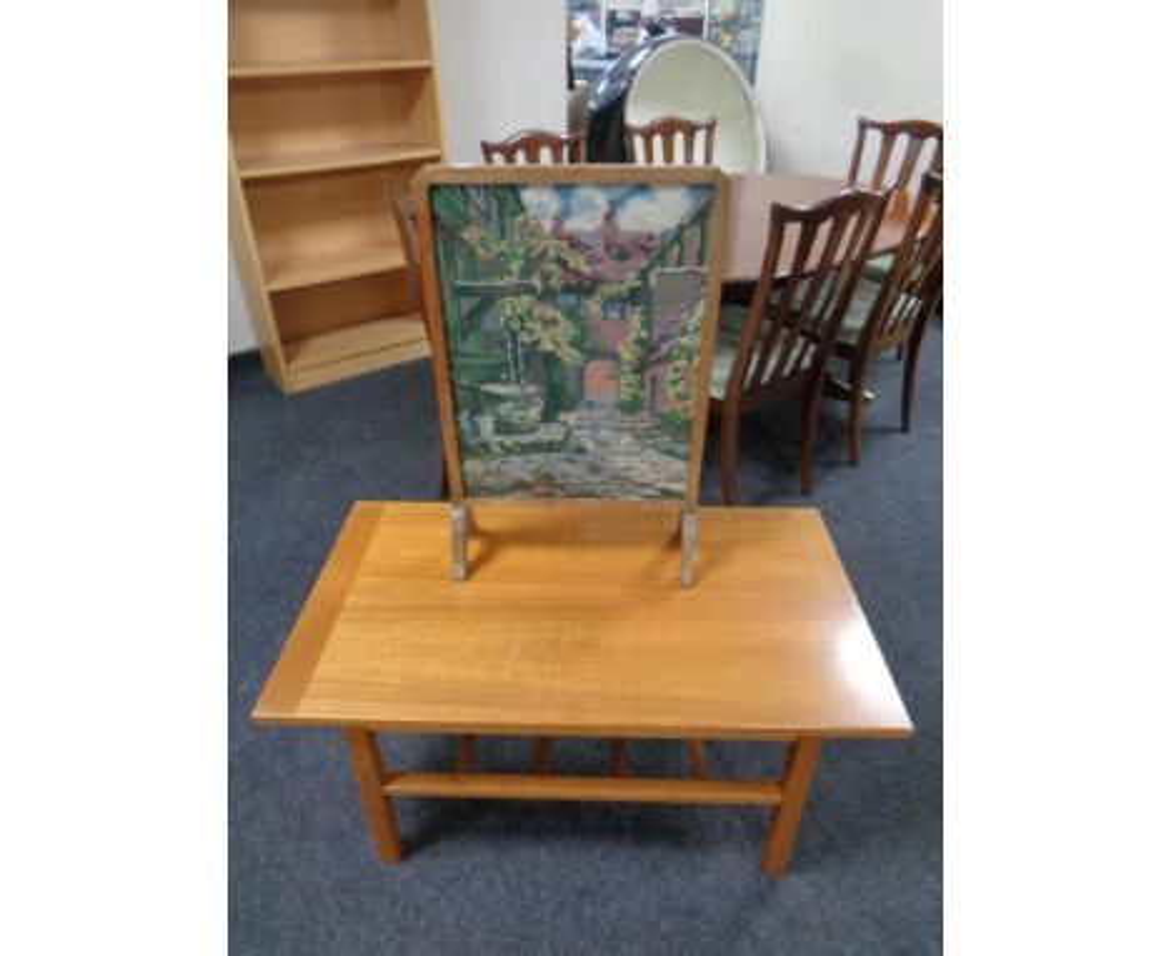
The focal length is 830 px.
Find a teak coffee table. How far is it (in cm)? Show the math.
Pixel: (584, 651)
Edges: (288, 641), (879, 656)
Size in the image = √((879 − 288)² + (656 − 641)²) = 591 px
Actual size ≈ 109.9 cm
Distance = focal length × actual size / size in the image = 830 × 109.9 / 591 = 154.3 cm
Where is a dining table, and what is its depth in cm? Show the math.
Pixel: (756, 236)
Edges: (729, 198), (879, 256)
Size in the image = √((879 − 729)² + (256 − 198)²) = 161 px
Actual size ≈ 54.6 cm
Distance = focal length × actual size / size in the image = 830 × 54.6 / 161 = 281.5 cm
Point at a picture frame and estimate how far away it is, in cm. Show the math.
Pixel: (574, 331)
Edges: (564, 166), (579, 501)
Size in the image = √((579 − 564)² + (501 − 166)²) = 335 px
Actual size ≈ 57.3 cm
Distance = focal length × actual size / size in the image = 830 × 57.3 / 335 = 142.0 cm
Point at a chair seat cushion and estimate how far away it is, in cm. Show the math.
Pixel: (734, 344)
Edges: (716, 346), (811, 361)
Size in the image = √((811 − 716)² + (361 − 346)²) = 96 px
Actual size ≈ 31.4 cm
Distance = focal length × actual size / size in the image = 830 × 31.4 / 96 = 271.5 cm
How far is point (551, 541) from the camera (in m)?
1.724
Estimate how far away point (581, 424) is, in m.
1.518
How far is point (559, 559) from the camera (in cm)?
168.4
